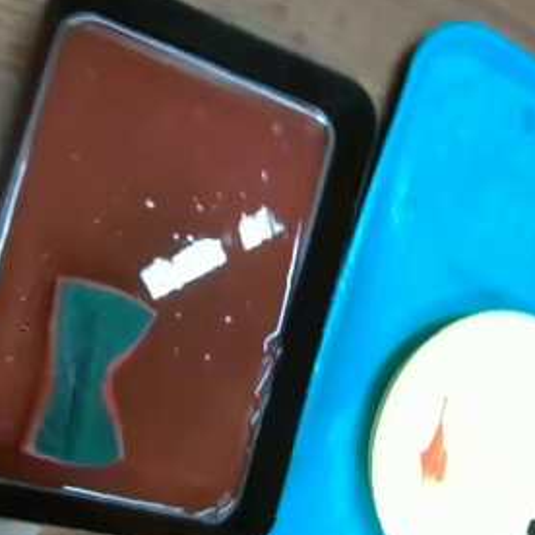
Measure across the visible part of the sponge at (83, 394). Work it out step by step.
Physical size: about 9.7 cm
Edge pixels: (68, 464), (108, 288)
Apparent size = sqrt((108 - 68)^2 + (464 - 288)^2) = 180 px
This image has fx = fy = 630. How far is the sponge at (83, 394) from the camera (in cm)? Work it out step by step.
Depth = focal length * physical size / apparent size = 630 * 9.7 / 180 = 34.0 cm
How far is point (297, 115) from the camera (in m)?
0.378
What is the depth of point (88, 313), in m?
0.342
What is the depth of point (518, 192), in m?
0.434
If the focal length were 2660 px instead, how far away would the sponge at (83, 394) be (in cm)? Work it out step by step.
Depth = focal length * physical size / apparent size = 2660 * 9.7 / 180 = 143.3 cm
